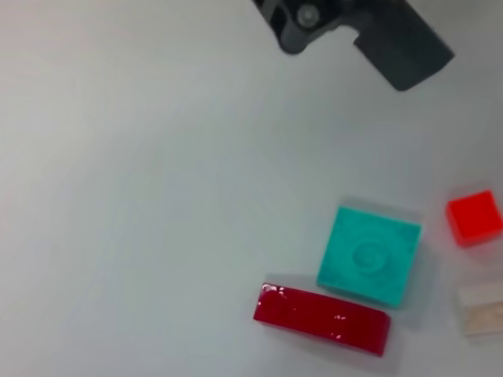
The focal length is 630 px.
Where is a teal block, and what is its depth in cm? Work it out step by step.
Location: (369, 254)
Endpoints: (327, 242), (411, 267)
Apparent size = sqrt((411 - 327)^2 + (267 - 242)^2) = 88 px
Real size ≈ 3.2 cm
Depth = focal length * real size / apparent size = 630 * 3.2 / 88 = 22.9 cm
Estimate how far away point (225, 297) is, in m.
0.25
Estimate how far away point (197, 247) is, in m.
0.26
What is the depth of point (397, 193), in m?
0.25
